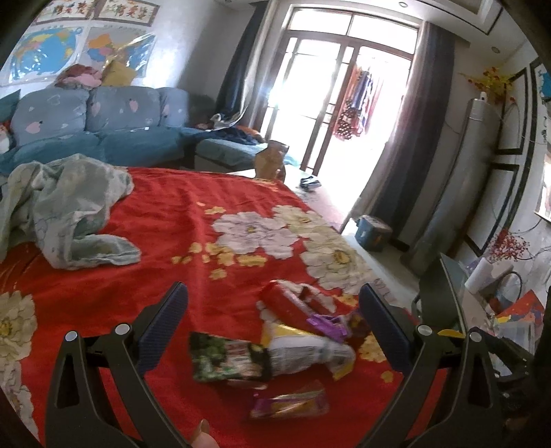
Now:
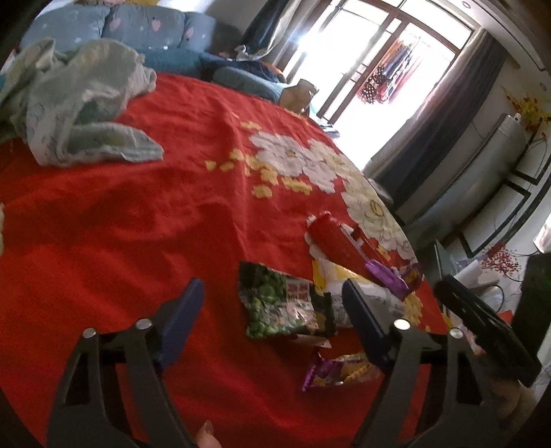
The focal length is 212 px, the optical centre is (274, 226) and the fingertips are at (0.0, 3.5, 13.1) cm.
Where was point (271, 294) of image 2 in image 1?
[215, 352]
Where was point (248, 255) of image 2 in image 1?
[199, 327]
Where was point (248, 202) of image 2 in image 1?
[205, 285]
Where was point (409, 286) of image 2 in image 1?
[352, 331]
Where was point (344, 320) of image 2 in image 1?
[283, 368]
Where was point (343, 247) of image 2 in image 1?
[287, 308]
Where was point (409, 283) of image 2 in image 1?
[354, 327]
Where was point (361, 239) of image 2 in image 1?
[308, 297]
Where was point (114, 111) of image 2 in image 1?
[101, 223]
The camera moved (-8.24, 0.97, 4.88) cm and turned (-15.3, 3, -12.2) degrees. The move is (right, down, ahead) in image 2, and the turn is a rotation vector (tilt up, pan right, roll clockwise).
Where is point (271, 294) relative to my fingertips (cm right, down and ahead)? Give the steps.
Same point in image 1: (215, 352)
Lens distortion: too large to triangulate
Depth by eye ~ 13.6 cm
Right of the camera = (x - centre x) * depth / focal length = (271 - 274) * 13.6 / 212 = -0.2 cm
Down from the camera = (y - centre y) * depth / focal length = (294 - 226) * 13.6 / 212 = 4.4 cm
From the fingertips = (right, down, depth) - fingertips = (-0.2, 4.4, 13.6) - (0.0, 3.5, 13.1) = (-0.2, 0.9, 0.5) cm
Would closing now pinch that exact spot? maybe
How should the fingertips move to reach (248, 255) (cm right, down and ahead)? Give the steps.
Same point in image 1: (199, 327)
Lens distortion: too large to triangulate
Depth by eye ~ 16.7 cm
Right of the camera = (x - centre x) * depth / focal length = (248 - 274) * 16.7 / 212 = -2.0 cm
Down from the camera = (y - centre y) * depth / focal length = (255 - 226) * 16.7 / 212 = 2.3 cm
From the fingertips = (right, down, depth) - fingertips = (-2.0, 2.3, 16.7) - (0.0, 3.5, 13.1) = (-2.0, -1.2, 3.6) cm
Would closing now pinch that exact spot? no
